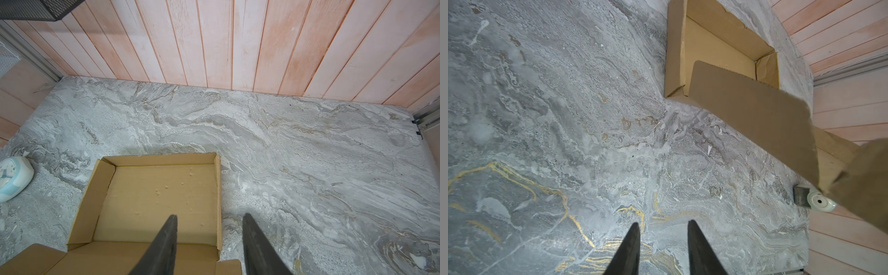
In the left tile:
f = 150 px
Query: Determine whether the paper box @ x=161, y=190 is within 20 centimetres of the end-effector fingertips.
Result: nope
